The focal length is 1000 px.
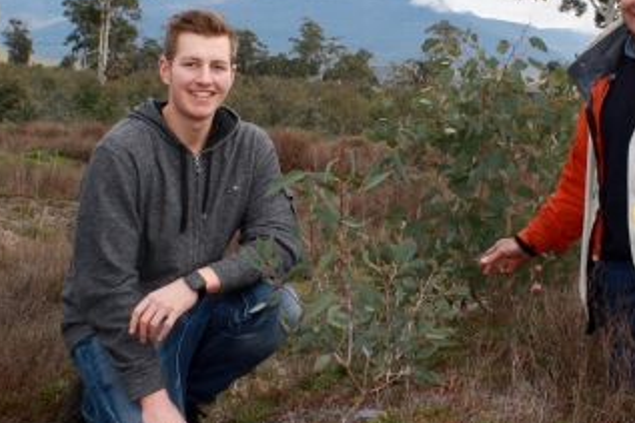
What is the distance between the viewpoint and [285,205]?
12.4ft

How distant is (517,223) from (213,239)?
53.2 inches

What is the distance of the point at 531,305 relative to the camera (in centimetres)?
421

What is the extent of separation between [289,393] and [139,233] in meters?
0.97

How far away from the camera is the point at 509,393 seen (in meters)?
3.55

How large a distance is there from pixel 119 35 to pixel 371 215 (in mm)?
42280

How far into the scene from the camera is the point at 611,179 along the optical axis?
3.54 metres

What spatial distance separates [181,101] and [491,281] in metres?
1.79

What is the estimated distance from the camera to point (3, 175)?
10.2 metres

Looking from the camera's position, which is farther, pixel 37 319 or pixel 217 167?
pixel 37 319

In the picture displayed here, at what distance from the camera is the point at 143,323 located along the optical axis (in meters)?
3.23

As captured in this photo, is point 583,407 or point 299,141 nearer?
point 583,407

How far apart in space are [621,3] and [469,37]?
932 mm

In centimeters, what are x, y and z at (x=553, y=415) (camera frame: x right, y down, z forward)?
(80, 69, 339)

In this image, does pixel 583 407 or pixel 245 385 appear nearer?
pixel 583 407

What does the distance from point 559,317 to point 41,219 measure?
228 inches

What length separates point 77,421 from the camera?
3.72 meters

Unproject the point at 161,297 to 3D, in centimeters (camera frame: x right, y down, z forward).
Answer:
(-50, 27, 326)

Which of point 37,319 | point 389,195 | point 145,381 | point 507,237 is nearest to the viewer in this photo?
point 145,381

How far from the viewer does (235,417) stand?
381 centimetres

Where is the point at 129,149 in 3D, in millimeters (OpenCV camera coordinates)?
(-627, -209, 3390)

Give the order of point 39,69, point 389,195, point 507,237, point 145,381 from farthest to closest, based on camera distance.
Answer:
point 39,69 > point 389,195 > point 507,237 > point 145,381

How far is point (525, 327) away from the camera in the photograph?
163 inches
